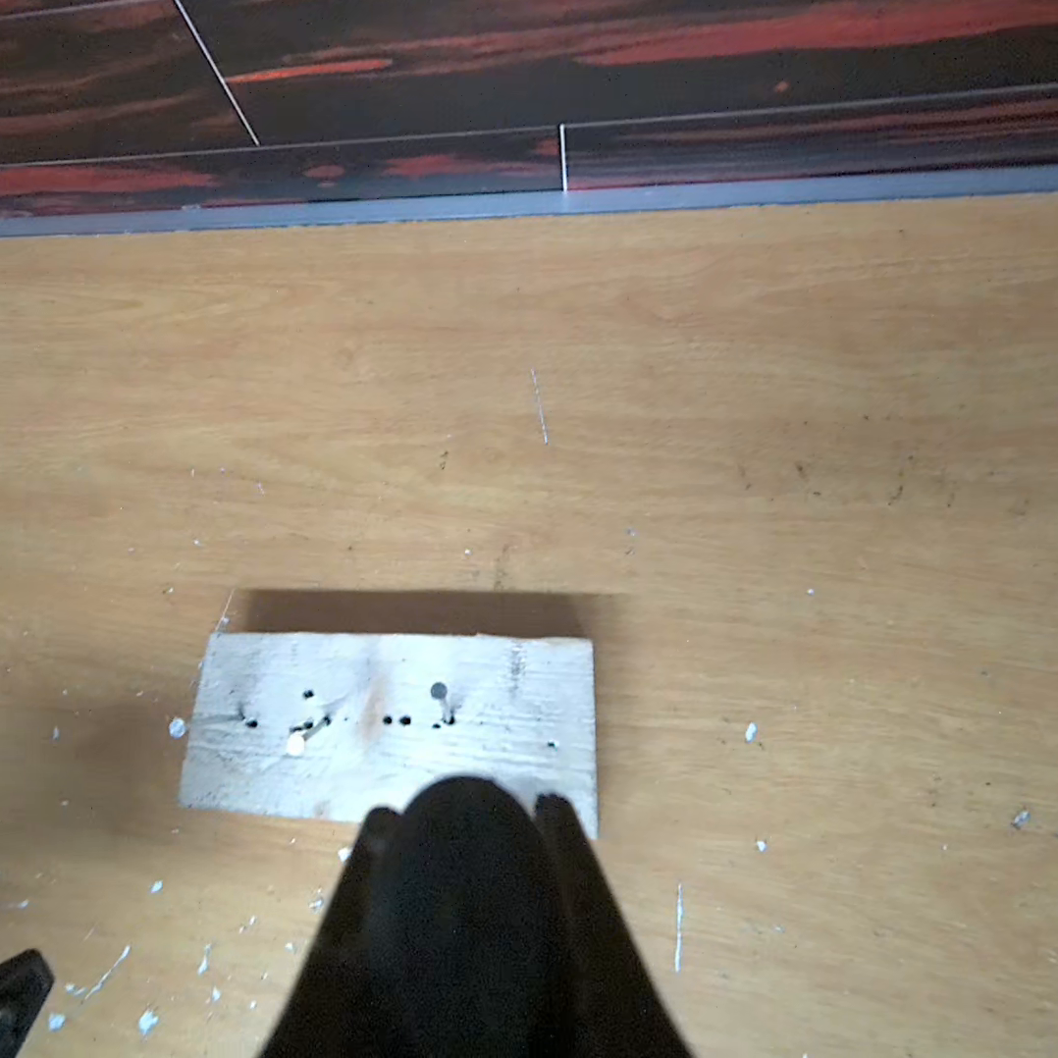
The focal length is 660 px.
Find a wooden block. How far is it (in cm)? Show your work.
Location: (332, 720)
Opposite edges: (192, 713), (595, 738)
Apparent span = sqrt((595 - 192)^2 + (738 - 713)^2) = 404 px
True span ≈ 20.0 cm
Distance = focal length * true span / apparent span = 660 * 20.0 / 404 = 32.7 cm
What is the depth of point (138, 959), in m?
0.33
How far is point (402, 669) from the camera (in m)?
0.32
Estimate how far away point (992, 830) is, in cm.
28.7
